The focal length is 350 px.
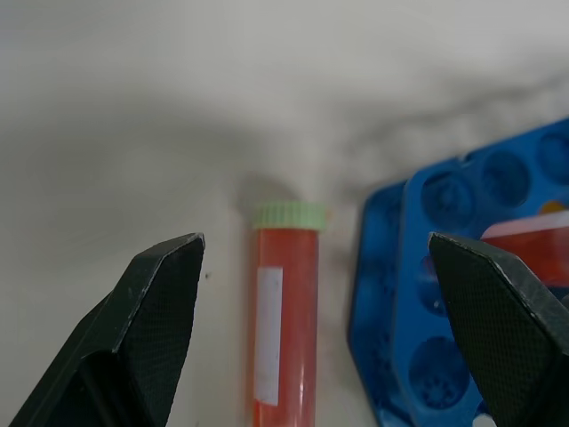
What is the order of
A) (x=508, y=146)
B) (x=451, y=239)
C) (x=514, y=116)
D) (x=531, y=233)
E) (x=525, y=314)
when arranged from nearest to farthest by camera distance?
(x=525, y=314) < (x=451, y=239) < (x=531, y=233) < (x=508, y=146) < (x=514, y=116)

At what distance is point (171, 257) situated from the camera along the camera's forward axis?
7.7cm

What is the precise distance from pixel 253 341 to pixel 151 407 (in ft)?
0.35

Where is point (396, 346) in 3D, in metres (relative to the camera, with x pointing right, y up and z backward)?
(0.046, -0.054, -0.141)

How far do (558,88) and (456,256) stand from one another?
250mm

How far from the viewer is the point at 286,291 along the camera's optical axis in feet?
0.51

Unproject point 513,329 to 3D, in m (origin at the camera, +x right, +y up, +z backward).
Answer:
(0.043, -0.022, -0.065)

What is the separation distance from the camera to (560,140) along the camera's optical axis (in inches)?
7.33

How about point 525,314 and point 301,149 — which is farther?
point 301,149

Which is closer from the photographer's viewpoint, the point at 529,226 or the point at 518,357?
the point at 518,357

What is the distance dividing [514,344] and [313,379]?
10.9 cm

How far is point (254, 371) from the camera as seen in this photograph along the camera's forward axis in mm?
159

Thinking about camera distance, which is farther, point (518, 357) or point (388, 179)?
point (388, 179)

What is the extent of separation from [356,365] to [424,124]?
147mm

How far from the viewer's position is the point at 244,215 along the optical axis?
17.7 centimetres

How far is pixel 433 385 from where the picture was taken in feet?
0.47

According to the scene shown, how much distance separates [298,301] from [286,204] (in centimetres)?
4.4

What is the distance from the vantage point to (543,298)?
0.209 feet

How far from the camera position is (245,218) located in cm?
17.7

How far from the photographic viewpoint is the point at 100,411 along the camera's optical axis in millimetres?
57

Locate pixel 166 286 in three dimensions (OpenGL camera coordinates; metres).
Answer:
(-0.025, -0.016, -0.074)

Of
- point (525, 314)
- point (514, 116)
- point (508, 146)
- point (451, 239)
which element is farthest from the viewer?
point (514, 116)

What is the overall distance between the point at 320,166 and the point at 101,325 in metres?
0.15
